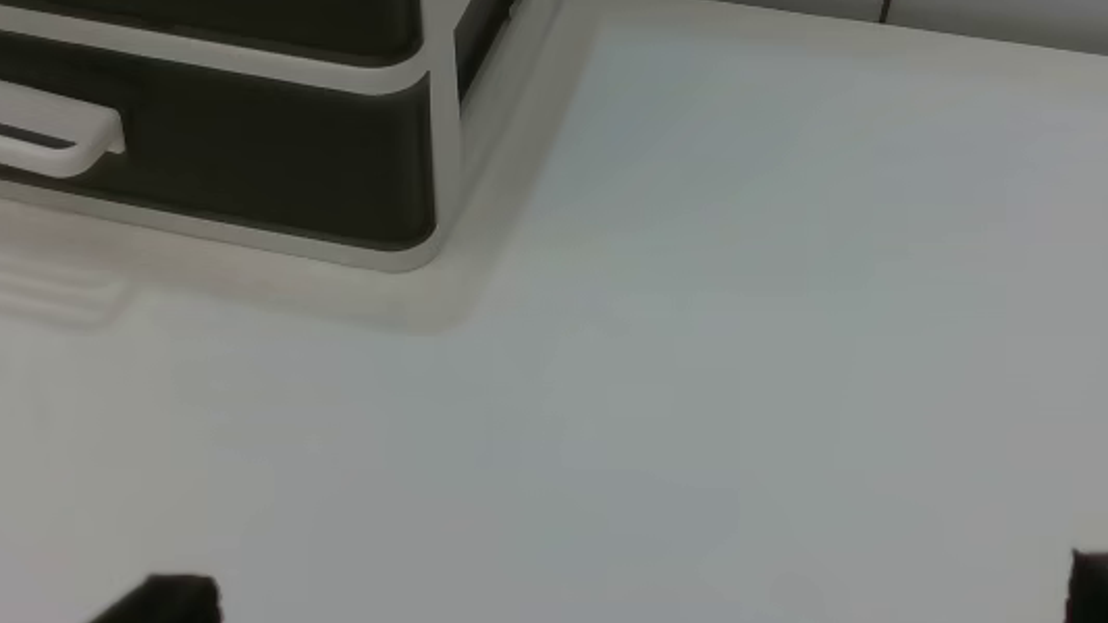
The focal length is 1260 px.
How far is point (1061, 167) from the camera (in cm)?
58.0
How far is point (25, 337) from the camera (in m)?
0.480
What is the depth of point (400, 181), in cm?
48.1
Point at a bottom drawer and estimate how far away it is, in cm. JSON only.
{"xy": [235, 148], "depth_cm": 47.8}
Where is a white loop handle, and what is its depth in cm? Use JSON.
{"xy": [9, 125], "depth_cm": 46.8}
